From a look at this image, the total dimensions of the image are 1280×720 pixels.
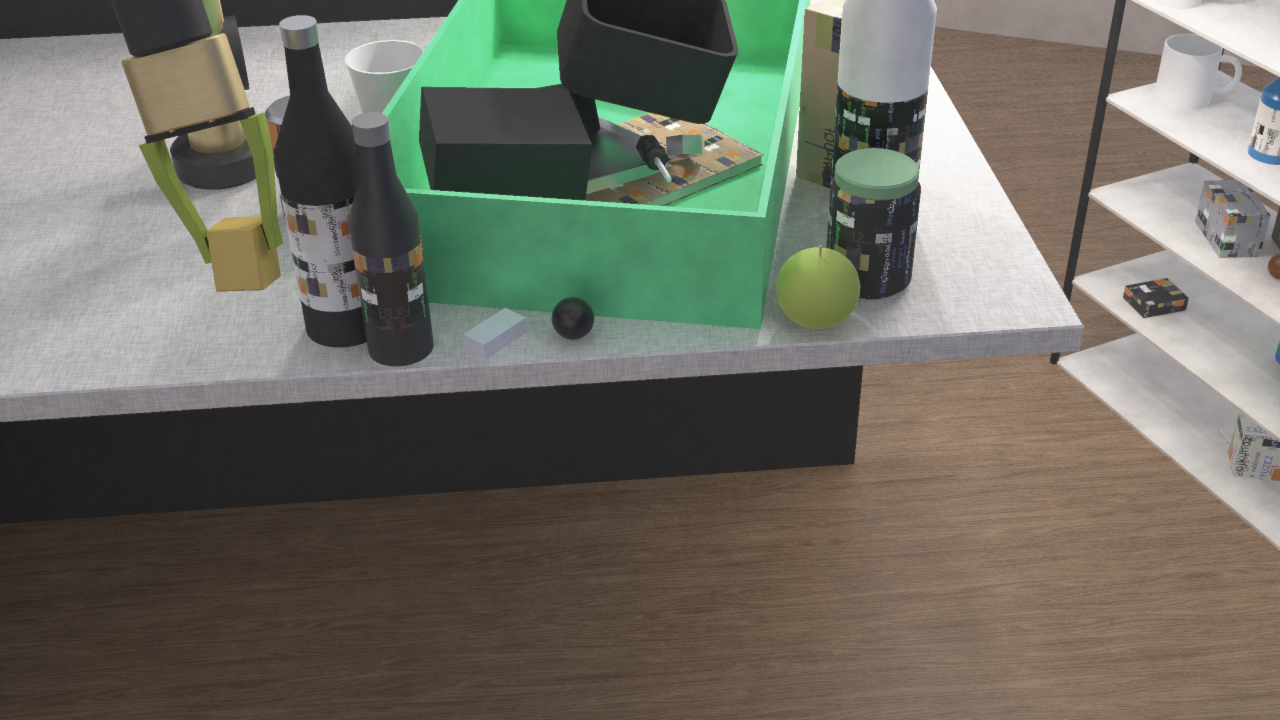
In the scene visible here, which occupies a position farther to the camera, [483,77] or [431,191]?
[483,77]

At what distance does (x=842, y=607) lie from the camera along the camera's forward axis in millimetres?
2230

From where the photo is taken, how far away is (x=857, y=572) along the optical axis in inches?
90.18

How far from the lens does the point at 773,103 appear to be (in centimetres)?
173.9

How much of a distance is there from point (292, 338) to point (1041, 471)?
1513mm

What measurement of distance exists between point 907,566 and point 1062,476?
1.181 feet

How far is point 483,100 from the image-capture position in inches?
56.75

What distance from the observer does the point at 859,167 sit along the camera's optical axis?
135.8 cm

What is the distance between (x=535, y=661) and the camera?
2.15 m

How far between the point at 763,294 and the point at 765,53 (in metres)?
0.58

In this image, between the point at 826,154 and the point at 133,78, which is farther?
the point at 826,154

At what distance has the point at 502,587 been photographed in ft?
7.47

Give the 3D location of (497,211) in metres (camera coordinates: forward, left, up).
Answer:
(1.337, 0.130, 0.135)

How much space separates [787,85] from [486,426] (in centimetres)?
103.9

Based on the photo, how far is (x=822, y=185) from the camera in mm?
1581

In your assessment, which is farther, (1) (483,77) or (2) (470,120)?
(1) (483,77)

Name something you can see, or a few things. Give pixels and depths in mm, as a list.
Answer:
- block [241, 255]: 1159 mm
- screwdriver [653, 154]: 1442 mm

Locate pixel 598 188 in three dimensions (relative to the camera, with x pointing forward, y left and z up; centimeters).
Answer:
(146.3, 4.1, 17.1)
